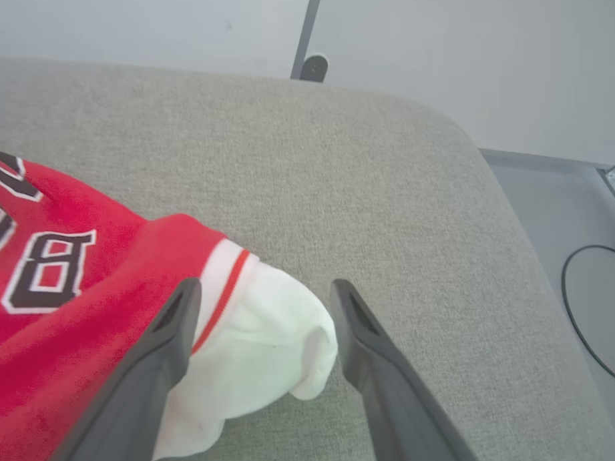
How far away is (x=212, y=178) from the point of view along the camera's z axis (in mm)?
230

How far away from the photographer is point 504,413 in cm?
21.0

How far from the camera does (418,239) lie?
26.1 centimetres

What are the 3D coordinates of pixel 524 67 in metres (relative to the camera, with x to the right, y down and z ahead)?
(0.385, -0.292, 0.632)

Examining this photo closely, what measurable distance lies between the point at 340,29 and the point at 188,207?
43.2cm

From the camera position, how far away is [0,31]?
13.99 inches

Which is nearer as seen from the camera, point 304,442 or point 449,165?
point 304,442

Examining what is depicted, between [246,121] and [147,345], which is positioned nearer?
[147,345]

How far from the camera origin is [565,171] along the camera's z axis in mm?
984

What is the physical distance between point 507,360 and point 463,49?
1.756 ft

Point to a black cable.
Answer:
[565,297]

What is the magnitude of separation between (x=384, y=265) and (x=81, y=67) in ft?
1.014

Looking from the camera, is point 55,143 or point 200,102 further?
point 200,102

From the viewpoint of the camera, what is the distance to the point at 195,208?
0.211 m

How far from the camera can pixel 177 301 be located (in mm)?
89

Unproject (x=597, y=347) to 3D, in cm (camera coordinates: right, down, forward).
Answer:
(56.1, 22.8, 69.8)

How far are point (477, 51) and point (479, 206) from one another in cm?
41.5

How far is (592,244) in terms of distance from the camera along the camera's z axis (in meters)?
0.850
